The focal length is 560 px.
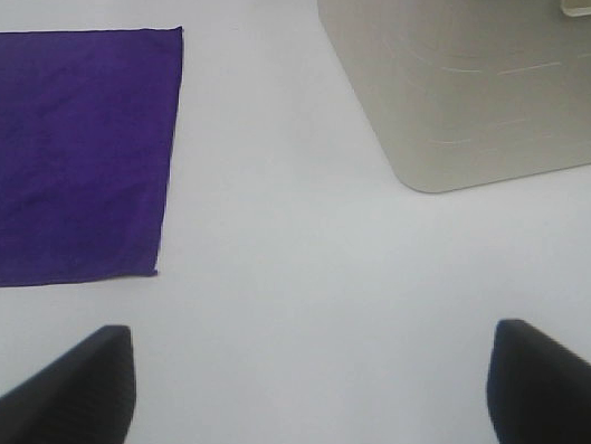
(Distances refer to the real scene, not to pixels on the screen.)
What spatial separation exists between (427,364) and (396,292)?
56mm

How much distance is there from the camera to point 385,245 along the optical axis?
1.393 ft

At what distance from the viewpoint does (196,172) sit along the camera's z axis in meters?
0.471

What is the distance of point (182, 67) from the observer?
560mm

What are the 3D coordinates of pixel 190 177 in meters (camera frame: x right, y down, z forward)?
(-0.087, -0.037, 0.468)

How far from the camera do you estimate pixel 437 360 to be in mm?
365

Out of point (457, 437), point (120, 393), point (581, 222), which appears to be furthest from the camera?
point (581, 222)

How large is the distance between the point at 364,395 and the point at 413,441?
0.039m

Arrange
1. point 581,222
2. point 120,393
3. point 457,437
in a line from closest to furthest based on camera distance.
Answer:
point 120,393 < point 457,437 < point 581,222

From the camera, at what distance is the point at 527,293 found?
398 mm

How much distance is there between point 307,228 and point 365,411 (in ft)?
0.482

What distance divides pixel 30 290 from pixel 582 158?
0.442 m

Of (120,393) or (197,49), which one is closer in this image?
(120,393)

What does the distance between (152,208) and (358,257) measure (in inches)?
6.53

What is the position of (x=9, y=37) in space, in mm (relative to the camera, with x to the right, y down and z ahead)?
(-291, -188, 581)

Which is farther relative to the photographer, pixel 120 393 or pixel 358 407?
pixel 358 407

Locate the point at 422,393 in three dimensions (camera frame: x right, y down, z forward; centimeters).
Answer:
(8.0, 10.7, 35.1)

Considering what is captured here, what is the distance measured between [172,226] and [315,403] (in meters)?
0.176

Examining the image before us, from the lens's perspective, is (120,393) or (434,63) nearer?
(120,393)

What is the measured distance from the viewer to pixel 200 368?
1.184ft

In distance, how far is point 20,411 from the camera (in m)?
0.084

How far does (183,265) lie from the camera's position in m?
0.411

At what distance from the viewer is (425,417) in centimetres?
34.1
